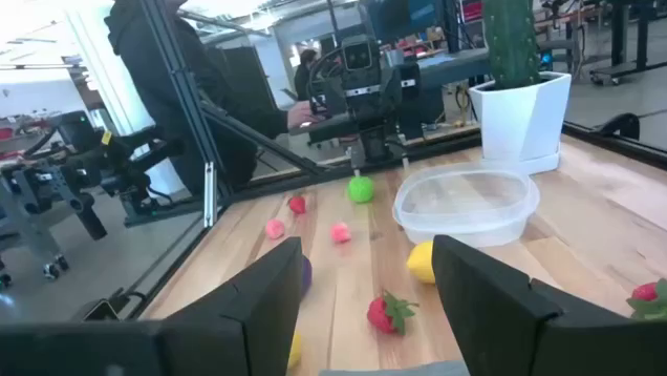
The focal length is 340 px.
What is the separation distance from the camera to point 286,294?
0.084 m

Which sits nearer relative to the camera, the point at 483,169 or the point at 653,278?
the point at 653,278

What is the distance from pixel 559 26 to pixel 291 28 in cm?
347.5

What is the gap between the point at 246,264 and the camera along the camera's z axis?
51.4cm

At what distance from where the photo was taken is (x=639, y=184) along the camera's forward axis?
16.98 inches

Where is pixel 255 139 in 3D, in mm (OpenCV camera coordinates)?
(-174, -109, 761)

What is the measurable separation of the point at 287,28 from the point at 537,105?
12.094 feet

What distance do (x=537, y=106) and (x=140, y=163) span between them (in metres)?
0.824

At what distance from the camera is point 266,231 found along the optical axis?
0.574 m

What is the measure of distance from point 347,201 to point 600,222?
0.377 m

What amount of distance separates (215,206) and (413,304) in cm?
51.9

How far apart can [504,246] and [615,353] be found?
384mm

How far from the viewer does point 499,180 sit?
489 mm

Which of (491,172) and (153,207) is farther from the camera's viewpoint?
(153,207)

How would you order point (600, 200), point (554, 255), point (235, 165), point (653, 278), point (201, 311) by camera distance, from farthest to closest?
point (235, 165)
point (600, 200)
point (554, 255)
point (653, 278)
point (201, 311)

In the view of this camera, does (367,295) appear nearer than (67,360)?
No

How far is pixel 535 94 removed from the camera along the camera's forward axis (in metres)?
0.481

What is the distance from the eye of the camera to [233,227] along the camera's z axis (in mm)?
663

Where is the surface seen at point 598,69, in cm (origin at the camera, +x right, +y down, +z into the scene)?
(331.3, -147.6, 417.9)

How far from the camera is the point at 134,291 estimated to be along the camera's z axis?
0.511 metres

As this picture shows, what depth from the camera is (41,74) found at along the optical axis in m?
3.705

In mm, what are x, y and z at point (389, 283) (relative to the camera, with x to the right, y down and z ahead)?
(64, 108, 384)

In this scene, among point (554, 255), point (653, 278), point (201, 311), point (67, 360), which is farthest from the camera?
point (554, 255)
